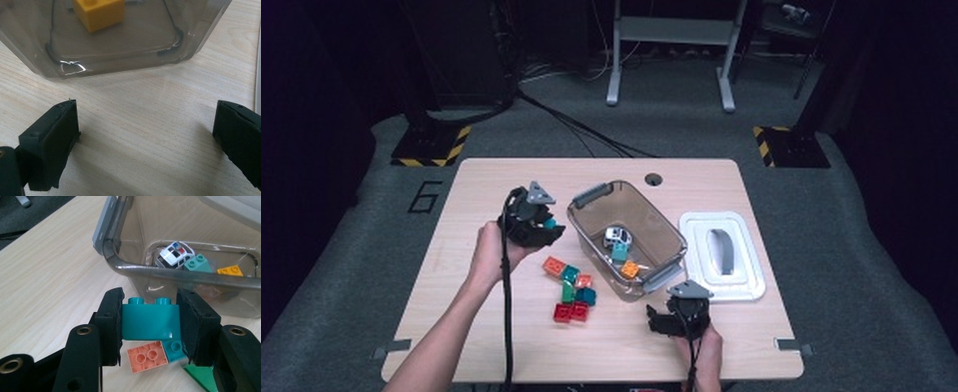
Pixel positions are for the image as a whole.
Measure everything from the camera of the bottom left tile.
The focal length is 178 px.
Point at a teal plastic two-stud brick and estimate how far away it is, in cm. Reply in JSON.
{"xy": [149, 320], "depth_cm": 9.9}
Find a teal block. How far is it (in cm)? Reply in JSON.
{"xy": [198, 264], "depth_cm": 26.1}
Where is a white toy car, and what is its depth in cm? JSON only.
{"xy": [174, 255], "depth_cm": 26.9}
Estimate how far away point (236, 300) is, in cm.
19.7
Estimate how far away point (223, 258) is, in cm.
29.6
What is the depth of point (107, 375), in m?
0.246
